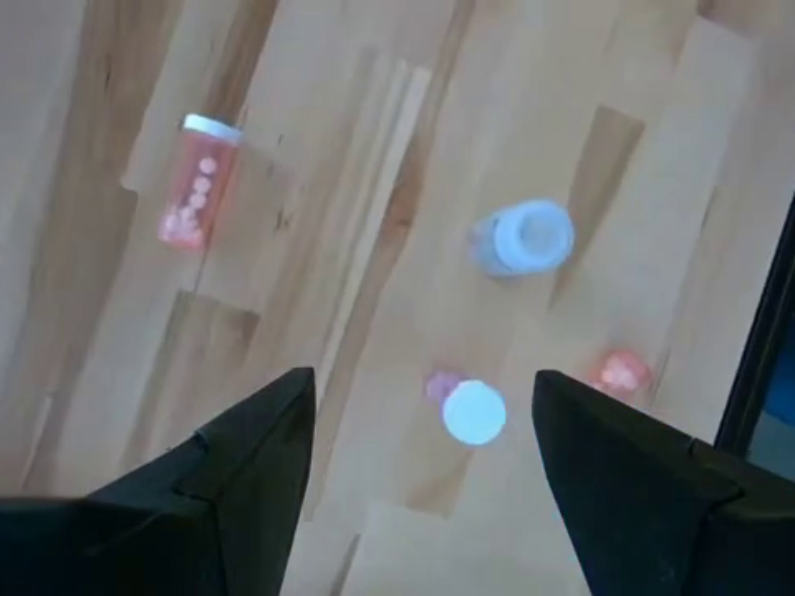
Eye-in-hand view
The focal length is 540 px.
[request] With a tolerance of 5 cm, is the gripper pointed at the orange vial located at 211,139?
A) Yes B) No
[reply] B)
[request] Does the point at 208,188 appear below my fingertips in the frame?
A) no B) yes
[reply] A)
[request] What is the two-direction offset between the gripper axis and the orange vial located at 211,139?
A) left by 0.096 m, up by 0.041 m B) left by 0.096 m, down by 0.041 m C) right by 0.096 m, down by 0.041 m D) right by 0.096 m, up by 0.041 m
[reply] A)
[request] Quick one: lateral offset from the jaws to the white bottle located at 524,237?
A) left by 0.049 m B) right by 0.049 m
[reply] B)
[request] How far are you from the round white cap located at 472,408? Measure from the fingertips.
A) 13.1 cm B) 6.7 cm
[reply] A)
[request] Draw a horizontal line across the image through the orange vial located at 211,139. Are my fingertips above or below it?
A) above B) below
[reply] B)
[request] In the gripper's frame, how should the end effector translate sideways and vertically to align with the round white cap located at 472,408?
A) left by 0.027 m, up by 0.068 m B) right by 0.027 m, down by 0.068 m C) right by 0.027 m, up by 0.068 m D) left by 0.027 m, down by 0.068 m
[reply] B)
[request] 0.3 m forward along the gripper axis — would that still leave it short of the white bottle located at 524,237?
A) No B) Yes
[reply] A)
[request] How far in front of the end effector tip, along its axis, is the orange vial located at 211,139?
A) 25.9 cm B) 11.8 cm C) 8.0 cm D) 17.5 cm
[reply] D)
